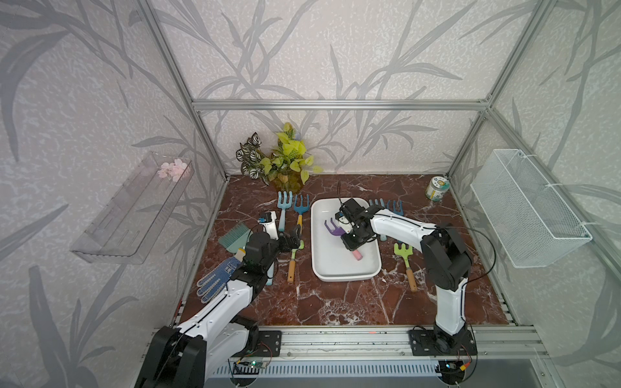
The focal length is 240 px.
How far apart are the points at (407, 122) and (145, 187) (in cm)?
101.9
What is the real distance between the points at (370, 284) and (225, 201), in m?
0.750
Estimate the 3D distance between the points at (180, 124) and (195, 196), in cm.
29.8
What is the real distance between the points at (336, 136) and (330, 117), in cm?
10.2
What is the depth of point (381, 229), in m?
0.659
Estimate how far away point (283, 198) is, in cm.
112.6
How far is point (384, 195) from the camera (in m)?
1.147
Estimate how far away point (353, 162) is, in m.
1.223
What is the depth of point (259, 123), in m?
1.048
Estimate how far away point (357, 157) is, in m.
1.203
